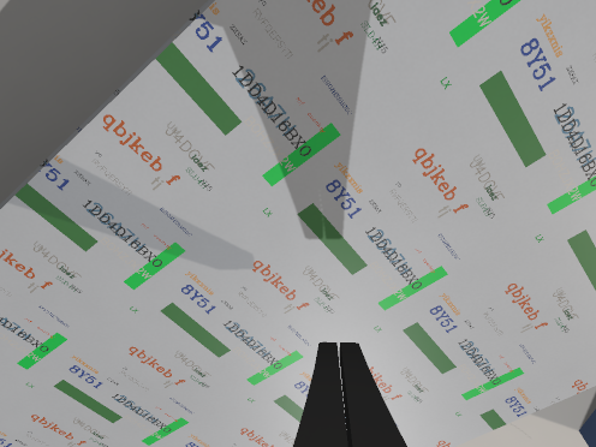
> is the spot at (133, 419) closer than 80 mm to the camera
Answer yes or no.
no
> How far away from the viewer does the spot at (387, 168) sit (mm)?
106
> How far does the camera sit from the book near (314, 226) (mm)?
114
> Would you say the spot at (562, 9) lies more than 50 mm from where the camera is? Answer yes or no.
yes
